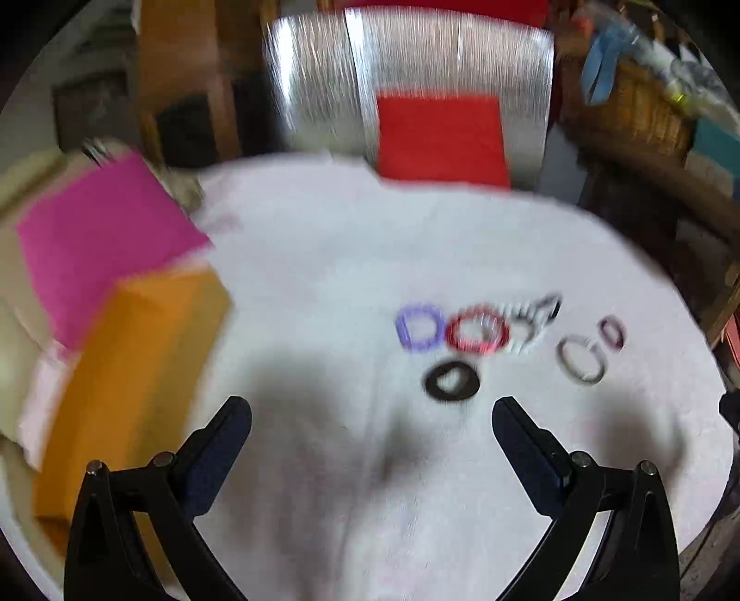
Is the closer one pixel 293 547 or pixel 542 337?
pixel 293 547

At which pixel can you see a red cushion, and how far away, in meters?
(442, 138), 0.703 meters

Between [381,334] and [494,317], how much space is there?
123 mm

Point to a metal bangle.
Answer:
(581, 359)

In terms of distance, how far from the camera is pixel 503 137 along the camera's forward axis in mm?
768

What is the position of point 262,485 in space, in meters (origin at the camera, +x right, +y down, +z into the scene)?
(-0.083, 0.131, 0.180)

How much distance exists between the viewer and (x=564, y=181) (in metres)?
0.84

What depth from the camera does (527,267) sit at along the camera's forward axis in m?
0.36

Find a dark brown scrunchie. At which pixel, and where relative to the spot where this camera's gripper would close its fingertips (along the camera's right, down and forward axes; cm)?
(450, 379), offset (7.2, 2.2, 11.0)

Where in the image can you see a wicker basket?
(633, 115)

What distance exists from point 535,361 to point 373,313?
0.18 m

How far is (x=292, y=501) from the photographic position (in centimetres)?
17.2

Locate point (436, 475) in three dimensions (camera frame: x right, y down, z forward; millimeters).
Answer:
(49, 118, 180)

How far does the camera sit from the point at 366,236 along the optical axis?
0.44m

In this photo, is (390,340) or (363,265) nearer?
(390,340)

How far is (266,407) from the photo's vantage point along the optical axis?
230 millimetres

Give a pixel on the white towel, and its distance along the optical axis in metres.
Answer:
[323, 258], 0.402 metres

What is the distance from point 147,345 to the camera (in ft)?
0.91

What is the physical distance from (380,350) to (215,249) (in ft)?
1.33

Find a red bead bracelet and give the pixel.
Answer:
(478,332)

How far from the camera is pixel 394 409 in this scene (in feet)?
0.74

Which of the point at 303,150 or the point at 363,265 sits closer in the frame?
the point at 363,265

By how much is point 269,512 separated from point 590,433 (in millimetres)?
276
